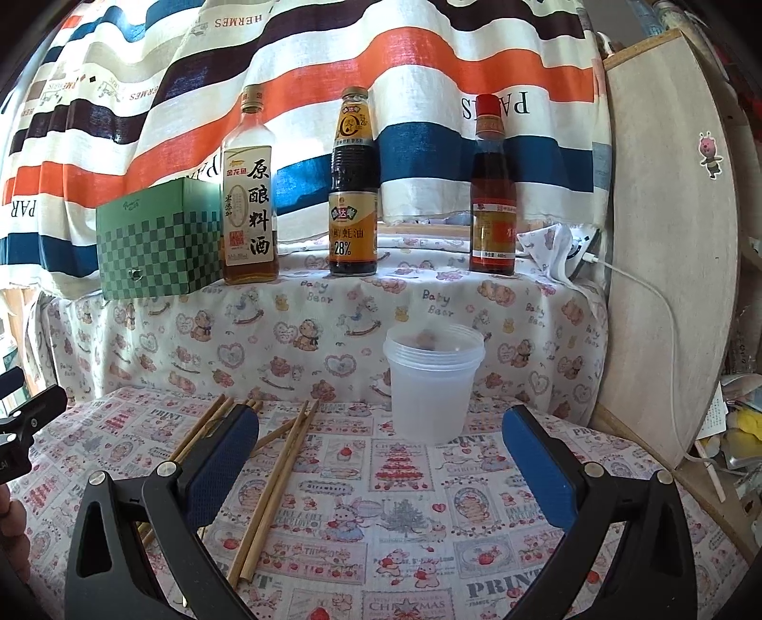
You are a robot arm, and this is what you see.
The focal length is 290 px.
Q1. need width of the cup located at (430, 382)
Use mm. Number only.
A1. 76

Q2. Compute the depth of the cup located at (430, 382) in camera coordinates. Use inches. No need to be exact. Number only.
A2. 9

